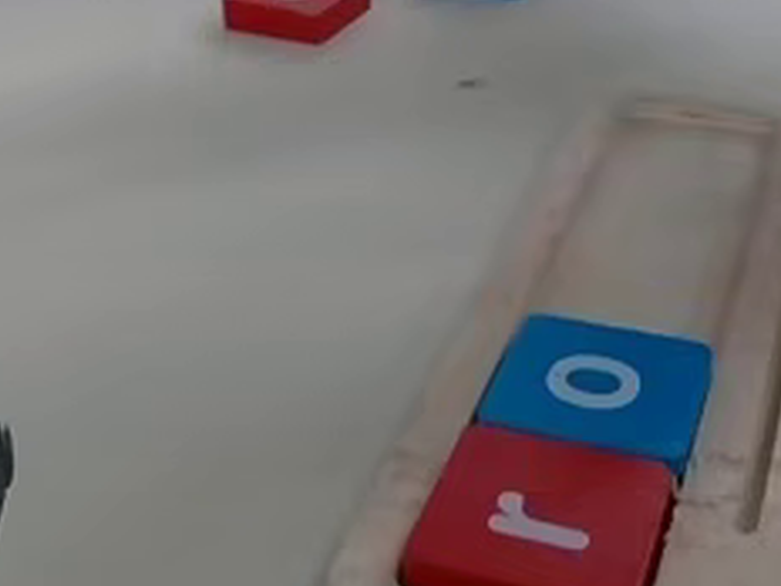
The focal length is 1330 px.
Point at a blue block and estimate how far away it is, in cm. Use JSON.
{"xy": [624, 388], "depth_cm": 19.2}
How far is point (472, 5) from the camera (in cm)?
34.5
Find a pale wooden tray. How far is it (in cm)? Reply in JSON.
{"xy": [698, 220], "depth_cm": 24.4}
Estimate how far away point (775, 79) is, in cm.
30.0
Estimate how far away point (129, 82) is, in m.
0.315
